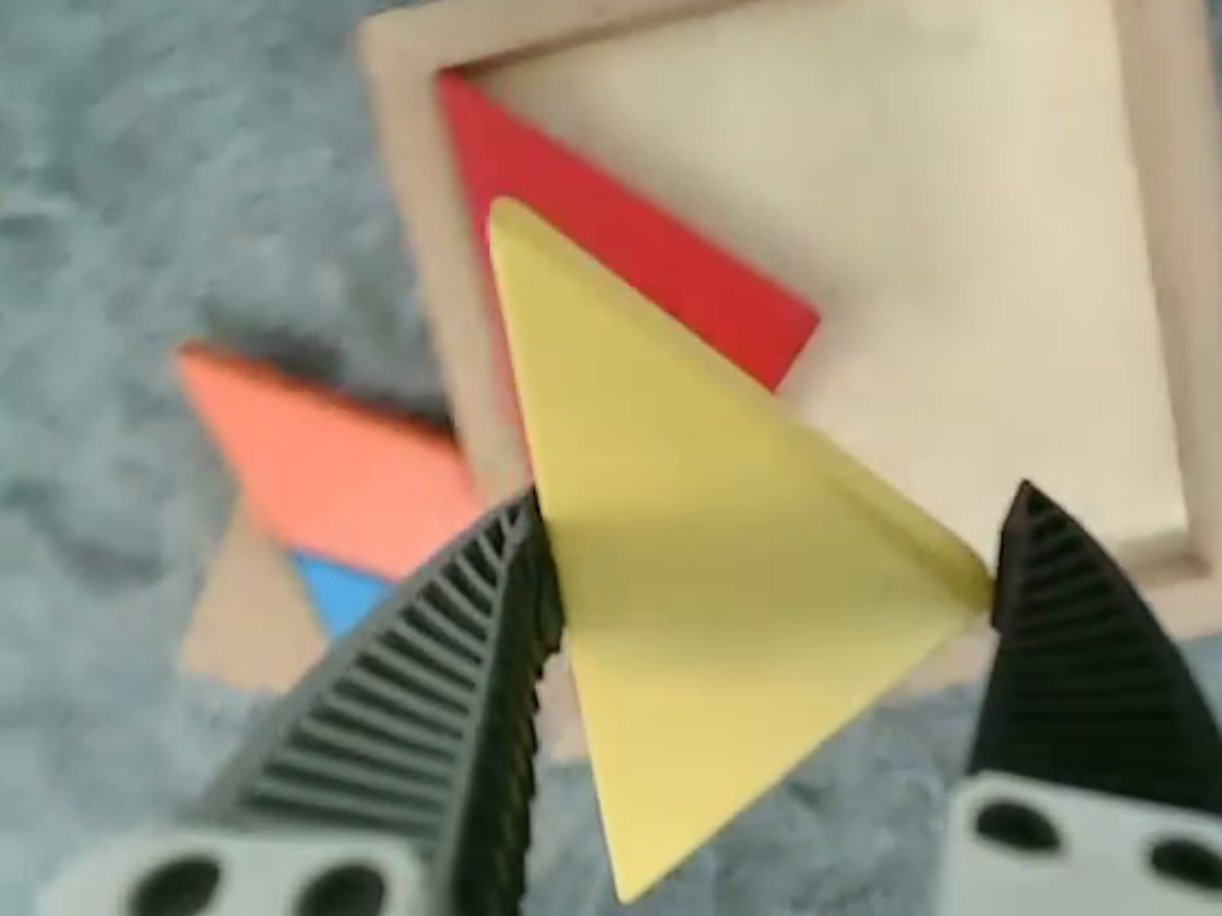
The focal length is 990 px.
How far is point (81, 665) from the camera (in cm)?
18.3
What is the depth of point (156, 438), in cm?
17.3
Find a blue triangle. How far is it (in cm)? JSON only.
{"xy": [342, 593], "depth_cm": 17.4}
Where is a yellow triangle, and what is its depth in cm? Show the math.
Position in the image: (750, 582)
Opposite edges: (554, 552), (886, 486)
Apparent size = √((886 - 554)² + (552 - 486)²) = 338 px
Physical size ≈ 4.0 cm
Distance from the camera = focal length × physical size / apparent size = 990 × 4.0 / 338 = 11.7 cm
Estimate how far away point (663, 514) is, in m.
0.11
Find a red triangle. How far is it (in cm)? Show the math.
Position in the image: (731, 304)
Opposite edges: (455, 156), (786, 373)
Apparent size = √((786 - 455)² + (373 - 156)²) = 396 px
Physical size ≈ 6.2 cm
Distance from the camera = focal length × physical size / apparent size = 990 × 6.2 / 396 = 15.5 cm
